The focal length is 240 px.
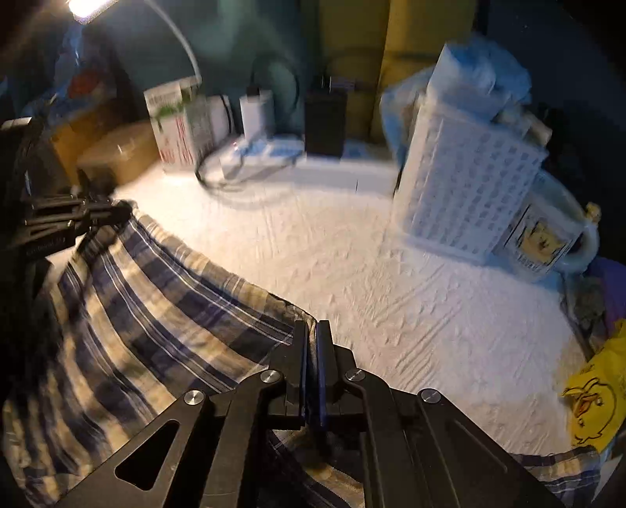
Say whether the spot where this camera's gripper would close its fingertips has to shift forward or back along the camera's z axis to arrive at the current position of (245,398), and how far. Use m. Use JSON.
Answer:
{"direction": "back", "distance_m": 0.064}

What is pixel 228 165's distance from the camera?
228mm

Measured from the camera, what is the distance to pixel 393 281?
16.6 cm

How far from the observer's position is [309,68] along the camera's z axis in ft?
0.56

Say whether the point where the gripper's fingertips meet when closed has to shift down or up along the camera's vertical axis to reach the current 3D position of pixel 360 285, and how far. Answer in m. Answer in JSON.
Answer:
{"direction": "up", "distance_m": 0.023}

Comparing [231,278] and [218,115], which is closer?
[231,278]

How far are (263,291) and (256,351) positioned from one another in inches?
1.43

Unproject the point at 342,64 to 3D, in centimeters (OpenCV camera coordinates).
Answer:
(2.8, -18.9, 16.5)

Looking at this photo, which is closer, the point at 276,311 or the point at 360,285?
the point at 276,311

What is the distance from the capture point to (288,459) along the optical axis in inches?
3.64

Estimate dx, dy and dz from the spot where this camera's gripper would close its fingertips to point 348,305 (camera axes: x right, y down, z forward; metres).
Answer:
(0.023, -0.011, 0.027)

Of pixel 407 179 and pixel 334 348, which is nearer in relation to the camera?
pixel 334 348

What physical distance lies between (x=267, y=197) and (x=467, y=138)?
0.18 meters

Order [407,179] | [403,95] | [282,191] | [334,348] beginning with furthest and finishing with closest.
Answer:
[282,191]
[407,179]
[403,95]
[334,348]

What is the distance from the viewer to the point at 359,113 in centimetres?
21.1

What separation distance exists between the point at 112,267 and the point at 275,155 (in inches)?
7.55

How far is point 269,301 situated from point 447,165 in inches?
5.54

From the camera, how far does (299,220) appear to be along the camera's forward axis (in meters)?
0.20

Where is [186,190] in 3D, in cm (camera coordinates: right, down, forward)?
(-14.3, -8.6, 23.7)

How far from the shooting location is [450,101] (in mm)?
95

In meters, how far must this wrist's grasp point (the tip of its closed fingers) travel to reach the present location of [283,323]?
0.02

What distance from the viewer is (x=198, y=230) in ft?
0.65

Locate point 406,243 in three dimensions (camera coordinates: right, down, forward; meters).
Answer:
(0.078, -0.019, 0.188)

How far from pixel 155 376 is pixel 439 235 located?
22.0cm

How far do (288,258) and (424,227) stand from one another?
0.353 ft

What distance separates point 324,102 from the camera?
0.18 m

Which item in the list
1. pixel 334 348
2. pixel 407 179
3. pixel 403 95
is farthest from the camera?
pixel 407 179
